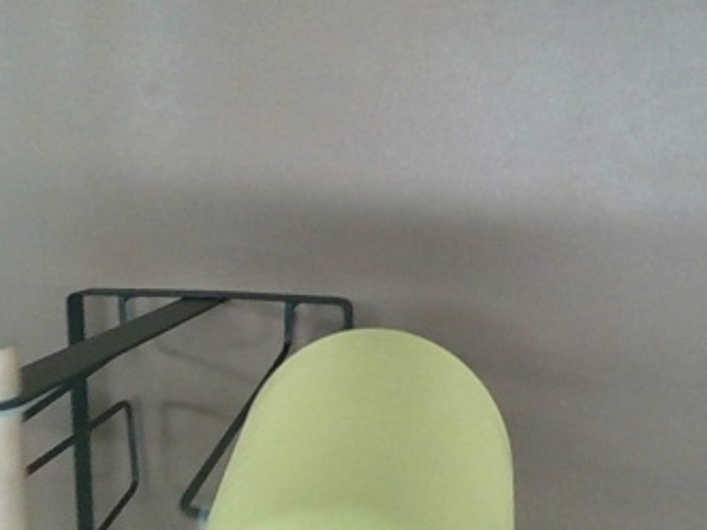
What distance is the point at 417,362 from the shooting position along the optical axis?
7.61 inches

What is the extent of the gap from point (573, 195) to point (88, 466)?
0.258 m

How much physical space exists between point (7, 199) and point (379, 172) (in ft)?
0.573

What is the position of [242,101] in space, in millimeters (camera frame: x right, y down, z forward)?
(-48, -72, 370)

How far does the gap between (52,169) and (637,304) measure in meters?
0.270

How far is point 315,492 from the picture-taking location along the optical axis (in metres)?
0.138

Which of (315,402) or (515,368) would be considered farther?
(515,368)

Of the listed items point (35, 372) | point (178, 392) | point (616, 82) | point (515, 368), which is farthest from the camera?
point (178, 392)

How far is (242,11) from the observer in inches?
14.37

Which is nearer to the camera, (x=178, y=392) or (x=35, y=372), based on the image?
(x=35, y=372)

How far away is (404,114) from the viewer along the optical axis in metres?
0.358

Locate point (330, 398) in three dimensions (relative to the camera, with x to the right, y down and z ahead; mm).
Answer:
(-5, 28, 174)

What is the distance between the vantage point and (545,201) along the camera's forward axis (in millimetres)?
353

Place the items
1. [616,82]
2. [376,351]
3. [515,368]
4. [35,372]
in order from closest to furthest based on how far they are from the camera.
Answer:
[376,351], [35,372], [616,82], [515,368]

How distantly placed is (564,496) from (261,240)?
18.0 cm

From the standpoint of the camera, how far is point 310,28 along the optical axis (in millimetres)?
361

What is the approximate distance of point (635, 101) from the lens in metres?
0.341

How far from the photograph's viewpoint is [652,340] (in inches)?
13.85

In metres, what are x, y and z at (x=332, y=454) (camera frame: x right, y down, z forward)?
(-0.004, 0.034, 0.150)

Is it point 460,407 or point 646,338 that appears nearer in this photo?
point 460,407

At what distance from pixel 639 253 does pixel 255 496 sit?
252mm

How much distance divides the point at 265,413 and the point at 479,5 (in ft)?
0.756

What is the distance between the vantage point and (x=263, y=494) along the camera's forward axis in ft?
0.468
